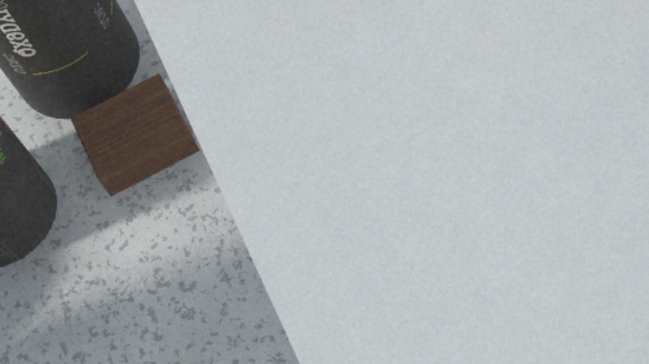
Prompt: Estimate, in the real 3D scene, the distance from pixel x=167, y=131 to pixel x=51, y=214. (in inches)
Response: 2.5 inches

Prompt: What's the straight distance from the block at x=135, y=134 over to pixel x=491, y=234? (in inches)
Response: 12.2 inches

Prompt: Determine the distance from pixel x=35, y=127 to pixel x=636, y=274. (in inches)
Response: 15.3 inches

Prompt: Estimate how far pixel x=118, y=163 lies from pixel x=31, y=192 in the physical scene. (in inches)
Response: 1.5 inches

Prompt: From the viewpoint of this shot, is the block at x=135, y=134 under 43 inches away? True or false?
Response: true

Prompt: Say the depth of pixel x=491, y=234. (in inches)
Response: 13.0 inches

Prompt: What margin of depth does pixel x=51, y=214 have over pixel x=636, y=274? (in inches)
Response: 11.7 inches

